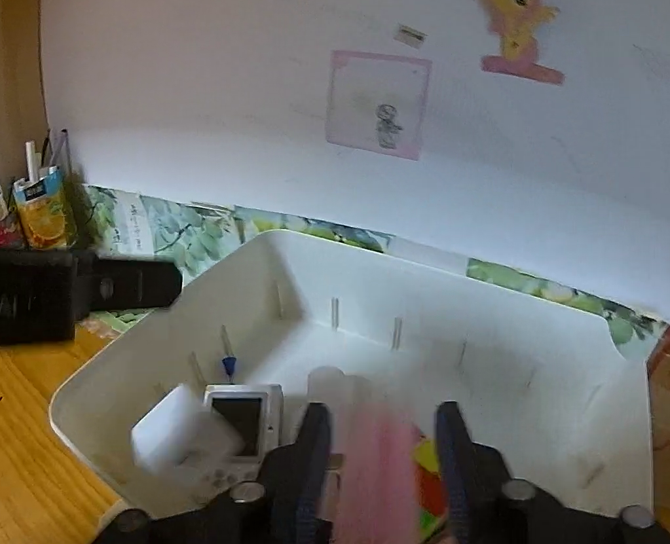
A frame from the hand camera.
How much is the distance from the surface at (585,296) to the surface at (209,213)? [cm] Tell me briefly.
Around 33.6 cm.
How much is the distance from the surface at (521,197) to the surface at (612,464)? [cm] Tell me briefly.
Around 18.2 cm.
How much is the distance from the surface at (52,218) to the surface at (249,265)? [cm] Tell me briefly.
Around 36.5 cm.
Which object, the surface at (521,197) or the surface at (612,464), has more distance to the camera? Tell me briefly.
That's the surface at (521,197).
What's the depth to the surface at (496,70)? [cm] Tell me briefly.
Approximately 21.2 cm.
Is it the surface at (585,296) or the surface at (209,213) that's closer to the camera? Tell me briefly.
the surface at (585,296)
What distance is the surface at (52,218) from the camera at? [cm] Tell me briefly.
I'd estimate 47.0 cm.
